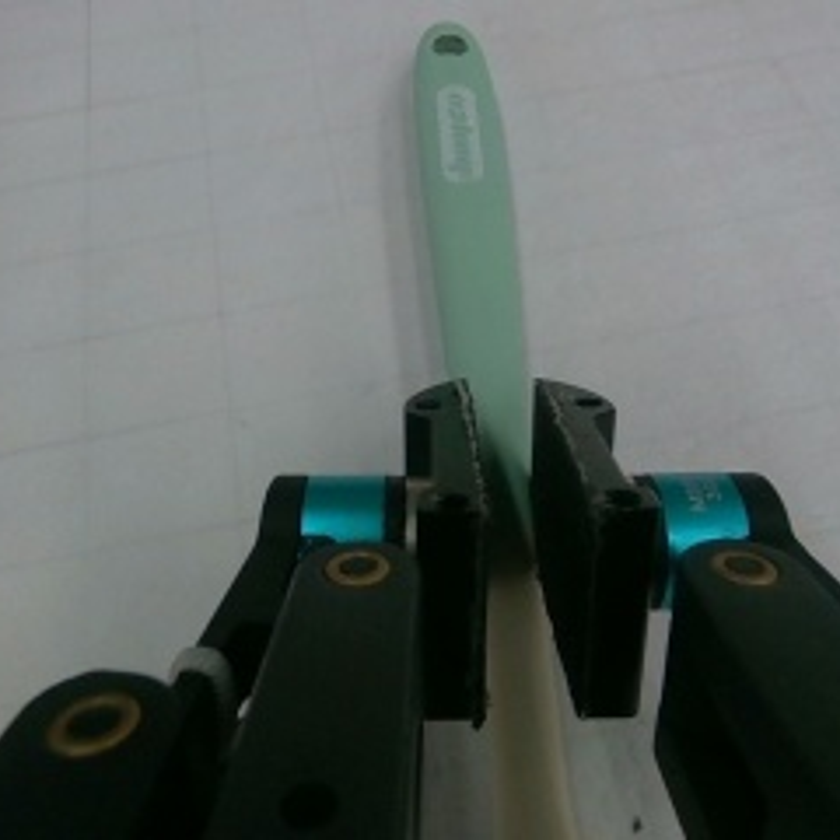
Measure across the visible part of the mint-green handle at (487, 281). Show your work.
Physical span ~ 1.4 cm
Edges: (436, 287), (519, 278)
Span in pixels = sqrt((519 - 436)**2 + (287 - 278)**2) = 83 px
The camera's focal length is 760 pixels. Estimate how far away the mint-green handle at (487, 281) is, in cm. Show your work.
Distance = focal length * physical span / span in pixels = 760 * 1.4 / 83 = 12.8 cm
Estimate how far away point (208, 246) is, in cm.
14.0
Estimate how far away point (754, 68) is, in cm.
15.7
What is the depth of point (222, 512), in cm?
11.6
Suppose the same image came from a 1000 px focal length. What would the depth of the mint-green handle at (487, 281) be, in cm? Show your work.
Distance = focal length * physical span / span in pixels = 1000 * 1.4 / 83 = 16.9 cm
